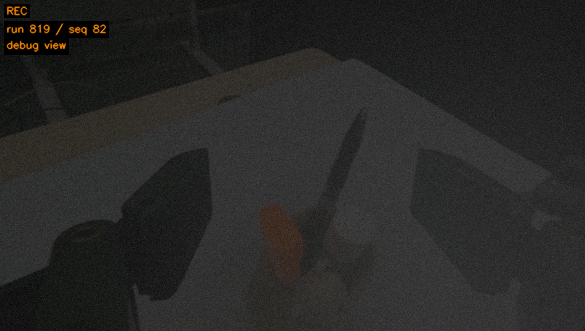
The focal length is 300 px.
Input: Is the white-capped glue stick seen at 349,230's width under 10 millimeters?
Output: No.
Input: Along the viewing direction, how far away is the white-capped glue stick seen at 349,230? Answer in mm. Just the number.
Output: 171
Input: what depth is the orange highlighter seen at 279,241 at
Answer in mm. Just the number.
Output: 145
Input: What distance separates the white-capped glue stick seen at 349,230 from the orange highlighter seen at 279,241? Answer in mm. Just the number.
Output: 47
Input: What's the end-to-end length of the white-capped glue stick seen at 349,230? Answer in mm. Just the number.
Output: 37
